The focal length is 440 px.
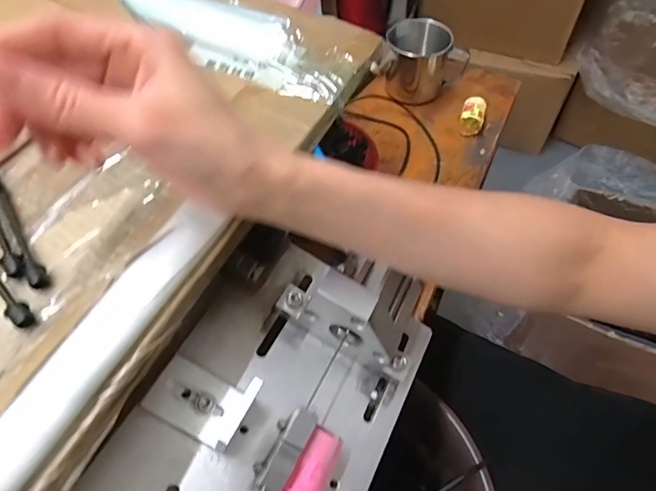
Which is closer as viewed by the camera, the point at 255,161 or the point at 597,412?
the point at 255,161

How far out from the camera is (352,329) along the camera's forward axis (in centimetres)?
29.4

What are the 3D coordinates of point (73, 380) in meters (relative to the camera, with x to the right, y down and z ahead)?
(-0.116, 0.062, 0.205)

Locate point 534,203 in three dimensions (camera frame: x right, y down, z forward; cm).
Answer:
(12.8, -2.6, 27.2)

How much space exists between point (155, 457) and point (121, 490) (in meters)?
0.02

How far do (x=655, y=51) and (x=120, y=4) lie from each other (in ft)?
4.49

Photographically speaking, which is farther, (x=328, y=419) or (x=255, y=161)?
(x=328, y=419)

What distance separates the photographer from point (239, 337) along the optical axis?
0.32 meters

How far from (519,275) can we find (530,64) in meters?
1.26

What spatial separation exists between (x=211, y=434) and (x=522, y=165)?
1.41 meters

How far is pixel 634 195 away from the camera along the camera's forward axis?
2.813 feet

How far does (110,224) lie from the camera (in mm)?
263

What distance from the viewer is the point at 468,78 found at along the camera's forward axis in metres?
0.56

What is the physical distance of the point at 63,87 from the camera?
0.18 metres

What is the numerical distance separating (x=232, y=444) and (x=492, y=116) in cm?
45.9

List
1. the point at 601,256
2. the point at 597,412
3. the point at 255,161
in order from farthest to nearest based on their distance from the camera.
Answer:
the point at 597,412 → the point at 601,256 → the point at 255,161

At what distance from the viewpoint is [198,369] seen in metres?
0.29

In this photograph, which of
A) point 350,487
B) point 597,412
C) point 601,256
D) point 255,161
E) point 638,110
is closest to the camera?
point 255,161

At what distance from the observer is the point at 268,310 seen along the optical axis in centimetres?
33.2

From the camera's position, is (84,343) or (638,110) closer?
(84,343)

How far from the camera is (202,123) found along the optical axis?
0.19 meters

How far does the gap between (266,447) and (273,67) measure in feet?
0.88

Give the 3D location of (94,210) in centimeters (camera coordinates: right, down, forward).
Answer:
(-13.8, -2.1, 26.9)
